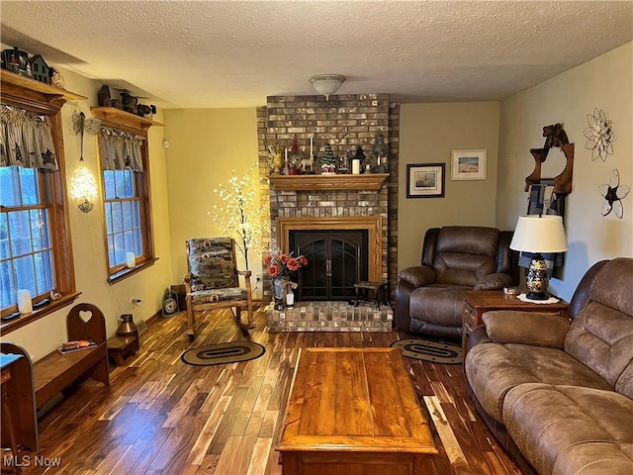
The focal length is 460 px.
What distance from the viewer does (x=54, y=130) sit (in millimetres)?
3387

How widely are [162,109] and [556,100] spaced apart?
427 cm

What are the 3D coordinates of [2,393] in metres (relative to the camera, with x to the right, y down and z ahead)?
(-1.72, 0.85, 2.50)

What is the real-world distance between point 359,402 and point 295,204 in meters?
3.03

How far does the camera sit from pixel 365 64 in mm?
3449

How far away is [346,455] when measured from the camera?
2.01 metres

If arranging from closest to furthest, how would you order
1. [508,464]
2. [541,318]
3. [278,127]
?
[508,464] → [541,318] → [278,127]

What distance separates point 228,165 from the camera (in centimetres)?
562

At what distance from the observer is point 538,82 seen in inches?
168

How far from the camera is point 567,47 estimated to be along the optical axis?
120 inches

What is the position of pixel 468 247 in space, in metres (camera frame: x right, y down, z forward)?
(1.61, 0.11, 4.86)

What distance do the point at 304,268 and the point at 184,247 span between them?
1.66 metres

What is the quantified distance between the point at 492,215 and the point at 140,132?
4.15 m

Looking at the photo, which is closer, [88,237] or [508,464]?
[508,464]

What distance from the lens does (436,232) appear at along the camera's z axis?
5121 mm

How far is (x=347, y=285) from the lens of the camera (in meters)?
5.20

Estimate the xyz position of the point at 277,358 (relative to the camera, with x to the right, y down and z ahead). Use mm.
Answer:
(-346, 1072, 4047)

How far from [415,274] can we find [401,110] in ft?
6.65

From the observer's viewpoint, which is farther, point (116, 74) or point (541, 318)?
point (116, 74)

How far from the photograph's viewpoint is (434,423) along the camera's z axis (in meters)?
2.94

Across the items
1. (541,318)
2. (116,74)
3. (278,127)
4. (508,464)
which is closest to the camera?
(508,464)

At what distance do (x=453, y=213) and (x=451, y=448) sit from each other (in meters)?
3.39
